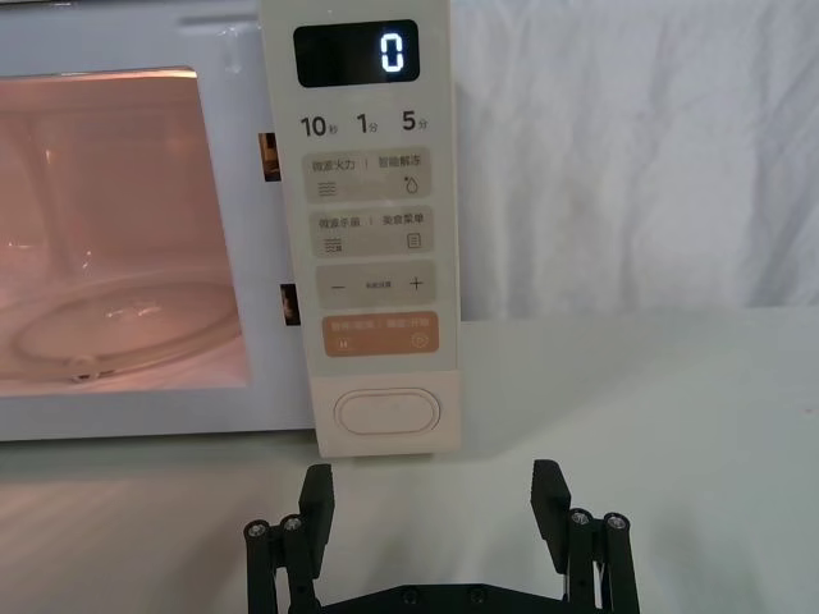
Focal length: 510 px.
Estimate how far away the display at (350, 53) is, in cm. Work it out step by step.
True size ≈ 5.1 cm
Edges: (296, 57), (417, 50)
Size in pixels = √((417 − 296)² + (57 − 50)²) = 121 px
Distance = focal length × true size / size in pixels = 510 × 5.1 / 121 = 21.5 cm
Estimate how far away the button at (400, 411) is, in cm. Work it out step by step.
True size ≈ 5.6 cm
Edges: (334, 411), (439, 411)
Size in pixels = 439 − 334 = 105 px
Distance = focal length × true size / size in pixels = 510 × 5.6 / 105 = 27.2 cm
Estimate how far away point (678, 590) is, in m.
0.212
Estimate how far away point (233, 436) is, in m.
0.326
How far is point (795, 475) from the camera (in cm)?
27.4
